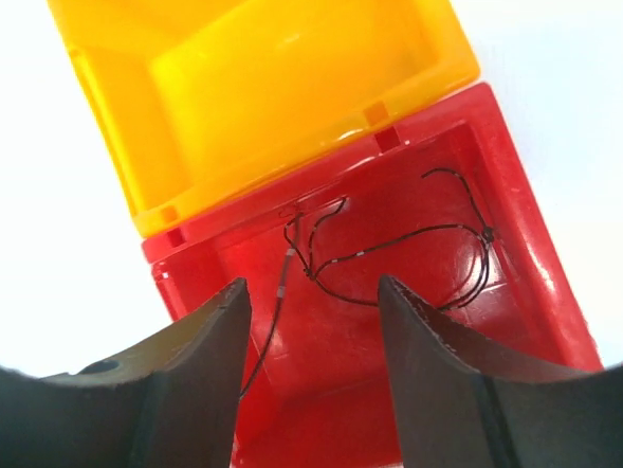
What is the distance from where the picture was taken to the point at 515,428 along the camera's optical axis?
0.170 ft

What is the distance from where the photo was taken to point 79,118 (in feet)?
0.880

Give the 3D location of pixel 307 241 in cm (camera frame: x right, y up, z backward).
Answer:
(-0.2, -0.4, -22.8)

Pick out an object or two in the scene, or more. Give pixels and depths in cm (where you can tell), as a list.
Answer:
- red bin [528,252]: 13.2 cm
- thin dark cable [401,236]

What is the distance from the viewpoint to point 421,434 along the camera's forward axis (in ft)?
0.297

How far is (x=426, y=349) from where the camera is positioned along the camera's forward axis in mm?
85

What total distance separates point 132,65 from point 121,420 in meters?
0.232

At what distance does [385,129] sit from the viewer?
0.139m

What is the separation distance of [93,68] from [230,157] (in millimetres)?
81

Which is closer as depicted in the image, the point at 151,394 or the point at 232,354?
the point at 151,394

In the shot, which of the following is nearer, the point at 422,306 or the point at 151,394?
the point at 151,394

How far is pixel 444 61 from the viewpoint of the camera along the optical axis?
13.2cm

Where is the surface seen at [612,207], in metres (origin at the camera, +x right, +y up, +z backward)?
(0.140, 0.012, -0.187)

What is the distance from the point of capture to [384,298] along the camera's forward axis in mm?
139

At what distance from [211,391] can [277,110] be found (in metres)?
0.169

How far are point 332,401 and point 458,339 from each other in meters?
0.151

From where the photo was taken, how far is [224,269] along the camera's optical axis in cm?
24.3
